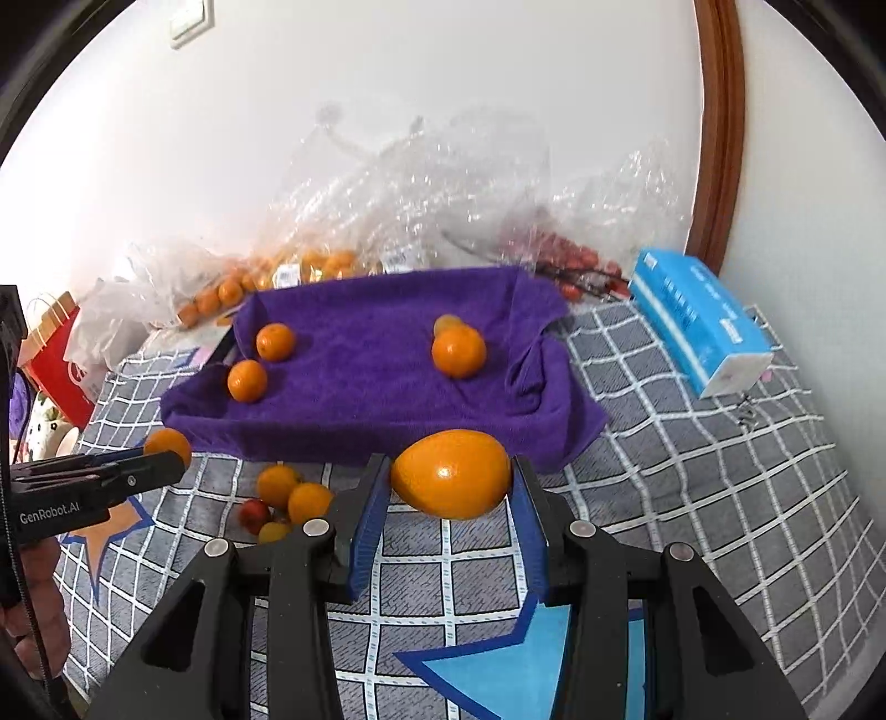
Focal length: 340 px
If something were placed exactly halfway between the blue tissue pack and the yellow fruit at (453, 473), would it appear to the left of the blue tissue pack?
A) no B) yes
-> B) yes
If the yellow fruit at (453, 473) were in the middle of the frame, which direction, left or right, would the camera turn to put the blue tissue pack there instead?
A) right B) left
-> A) right
First claim: the yellow fruit at (453, 473) is not nearer the camera than the large orange at (459, 348). Second claim: the large orange at (459, 348) is not nearer the camera than the yellow fruit at (453, 473). Which is accurate, the first claim or the second claim?
A) the first claim B) the second claim
-> B) the second claim
Which of the yellow fruit at (453, 473) or the blue tissue pack would a wiper moving upward from the image's bottom border reach sooner?
A) the yellow fruit B) the blue tissue pack
-> A) the yellow fruit
Moving straight at a fixed speed, which of the yellow fruit at (453, 473) or the blue tissue pack would take the camera more seconds to touch?
A) the yellow fruit B) the blue tissue pack
-> B) the blue tissue pack
